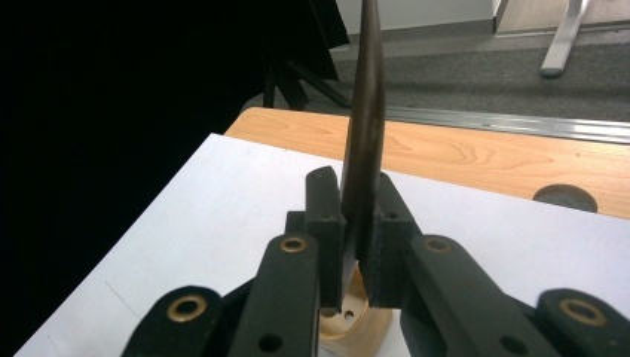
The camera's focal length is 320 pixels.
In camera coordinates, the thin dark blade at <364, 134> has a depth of 78 millimetres.
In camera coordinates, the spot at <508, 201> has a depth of 311 millimetres.
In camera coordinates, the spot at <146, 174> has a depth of 1120 millimetres.
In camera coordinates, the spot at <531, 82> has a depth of 1215 millimetres.
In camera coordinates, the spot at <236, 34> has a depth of 1325 millimetres.
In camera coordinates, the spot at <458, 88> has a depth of 1346 millimetres.
